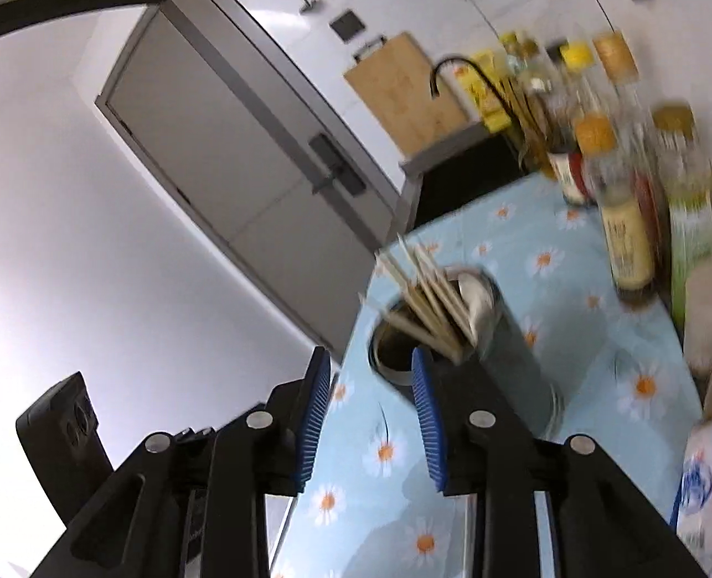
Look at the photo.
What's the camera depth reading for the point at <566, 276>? about 37.0 centimeters
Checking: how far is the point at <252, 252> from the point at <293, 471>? about 162.8 centimeters
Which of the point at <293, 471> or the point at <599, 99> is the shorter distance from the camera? the point at <293, 471>
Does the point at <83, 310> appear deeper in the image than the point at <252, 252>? no
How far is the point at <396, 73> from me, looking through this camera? about 90.3 centimeters
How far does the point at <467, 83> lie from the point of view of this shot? about 84.1 centimeters
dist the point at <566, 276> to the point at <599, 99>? about 22.1 centimeters
